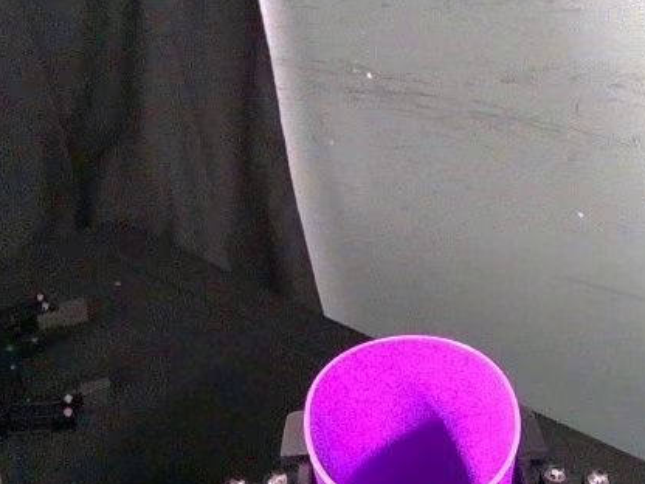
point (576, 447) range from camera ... 45.2 cm
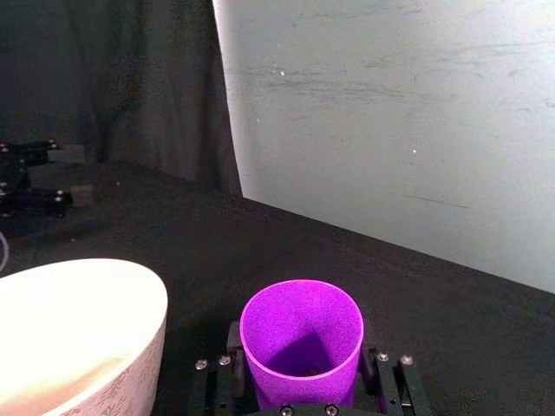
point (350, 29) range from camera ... 65.2 cm
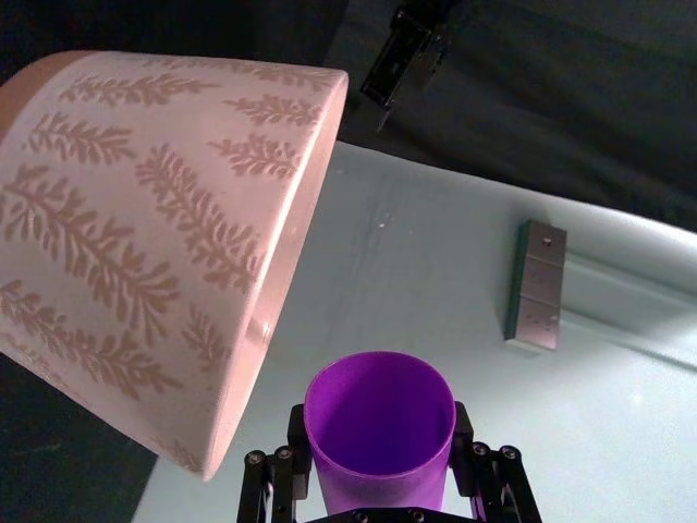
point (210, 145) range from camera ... 8.8 cm
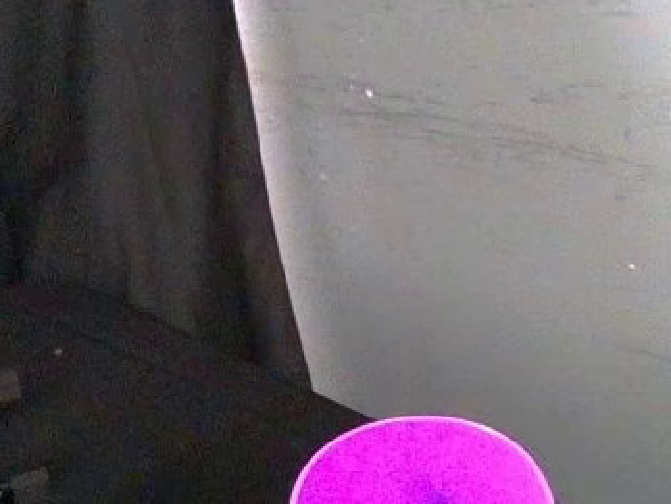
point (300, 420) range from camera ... 60.3 cm
